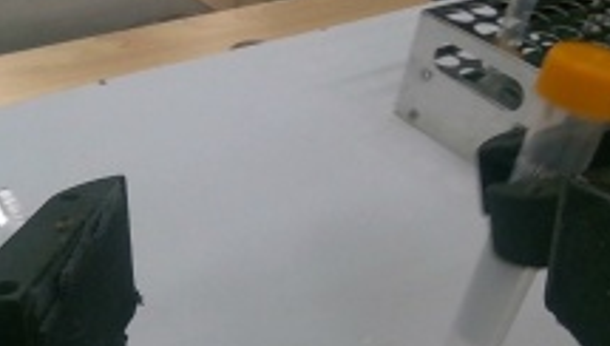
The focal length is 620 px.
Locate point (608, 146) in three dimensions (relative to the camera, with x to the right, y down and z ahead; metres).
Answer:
(0.082, -0.007, 0.170)

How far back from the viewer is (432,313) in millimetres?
285

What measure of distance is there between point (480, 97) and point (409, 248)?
0.361 ft

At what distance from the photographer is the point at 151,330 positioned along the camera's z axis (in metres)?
0.25

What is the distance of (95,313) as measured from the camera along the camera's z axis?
3.13 inches

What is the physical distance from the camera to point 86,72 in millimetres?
452

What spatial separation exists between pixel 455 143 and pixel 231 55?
178 mm

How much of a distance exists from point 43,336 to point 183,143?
0.30 meters

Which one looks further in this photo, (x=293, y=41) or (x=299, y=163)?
(x=293, y=41)

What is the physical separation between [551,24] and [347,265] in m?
0.21

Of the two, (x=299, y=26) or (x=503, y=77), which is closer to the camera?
(x=503, y=77)

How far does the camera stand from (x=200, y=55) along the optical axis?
0.50 meters

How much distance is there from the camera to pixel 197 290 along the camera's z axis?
274 millimetres

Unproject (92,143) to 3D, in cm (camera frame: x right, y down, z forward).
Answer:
(-12.3, -1.7, 35.0)

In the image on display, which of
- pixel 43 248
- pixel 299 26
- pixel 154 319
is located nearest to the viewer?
pixel 43 248

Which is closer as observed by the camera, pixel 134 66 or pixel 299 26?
pixel 134 66

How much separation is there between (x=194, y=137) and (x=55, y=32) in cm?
174.1

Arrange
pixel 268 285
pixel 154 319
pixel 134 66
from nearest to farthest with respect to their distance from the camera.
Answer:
1. pixel 154 319
2. pixel 268 285
3. pixel 134 66

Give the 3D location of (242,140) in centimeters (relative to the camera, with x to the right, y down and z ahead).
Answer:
(-3.8, -1.9, 37.5)

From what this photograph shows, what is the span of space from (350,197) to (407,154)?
6.4cm

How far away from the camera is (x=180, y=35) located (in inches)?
20.53

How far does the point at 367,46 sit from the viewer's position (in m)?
0.51

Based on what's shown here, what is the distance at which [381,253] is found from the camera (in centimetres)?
31.3
